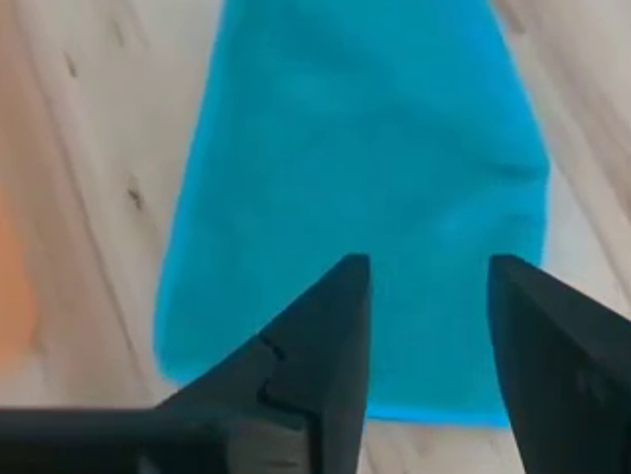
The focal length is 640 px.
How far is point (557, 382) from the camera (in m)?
0.076
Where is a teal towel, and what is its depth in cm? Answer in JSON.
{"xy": [369, 153], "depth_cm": 28.9}
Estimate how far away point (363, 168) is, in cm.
28.8
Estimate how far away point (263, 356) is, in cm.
6.8
